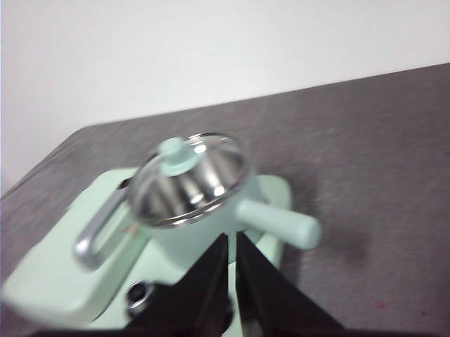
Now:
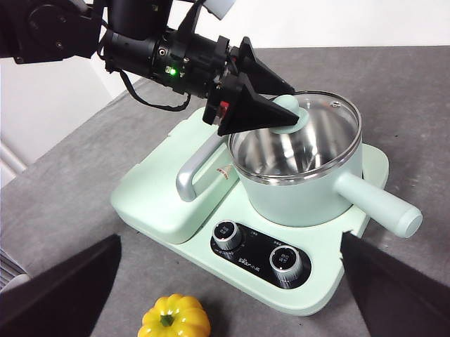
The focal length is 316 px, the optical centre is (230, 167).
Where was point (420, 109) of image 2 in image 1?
[308, 138]
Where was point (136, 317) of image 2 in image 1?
out of view
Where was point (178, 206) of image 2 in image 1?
[81, 280]
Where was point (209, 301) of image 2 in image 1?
out of view
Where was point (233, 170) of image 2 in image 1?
[141, 227]
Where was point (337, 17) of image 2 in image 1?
[224, 76]
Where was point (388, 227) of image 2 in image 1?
[291, 240]
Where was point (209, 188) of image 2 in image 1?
[115, 252]
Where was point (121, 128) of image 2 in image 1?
[20, 216]
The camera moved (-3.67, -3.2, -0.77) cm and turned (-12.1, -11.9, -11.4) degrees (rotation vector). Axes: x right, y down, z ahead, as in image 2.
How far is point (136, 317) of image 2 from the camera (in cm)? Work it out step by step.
In image 1: out of view, so can't triangulate
Estimated depth ≈ 43.1 cm
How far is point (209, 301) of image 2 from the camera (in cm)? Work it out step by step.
In image 1: out of view, so can't triangulate
Estimated depth ≈ 41.4 cm
